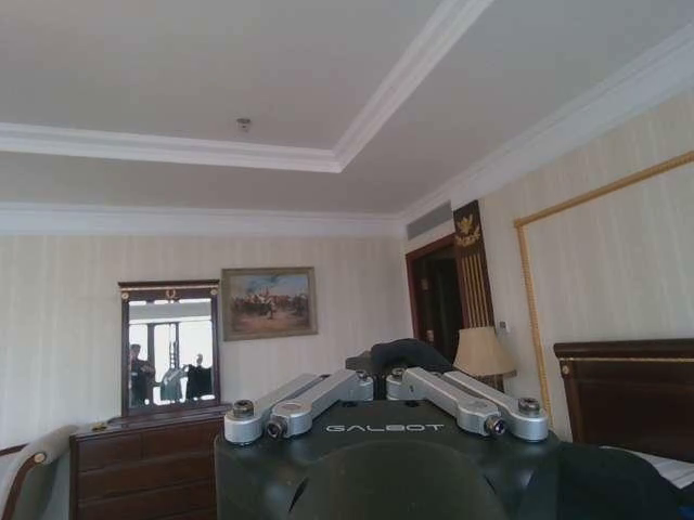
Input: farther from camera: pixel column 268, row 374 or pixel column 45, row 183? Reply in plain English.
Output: It would be pixel column 268, row 374.
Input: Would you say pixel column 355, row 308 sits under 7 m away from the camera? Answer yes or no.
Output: yes
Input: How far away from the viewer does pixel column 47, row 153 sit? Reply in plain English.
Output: Around 2.36 m.
